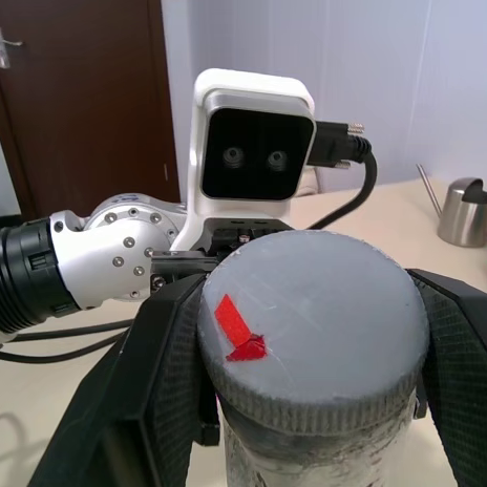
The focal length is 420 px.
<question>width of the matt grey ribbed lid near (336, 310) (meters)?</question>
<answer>0.045m</answer>
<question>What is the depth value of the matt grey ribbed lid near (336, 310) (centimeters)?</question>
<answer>8.3cm</answer>
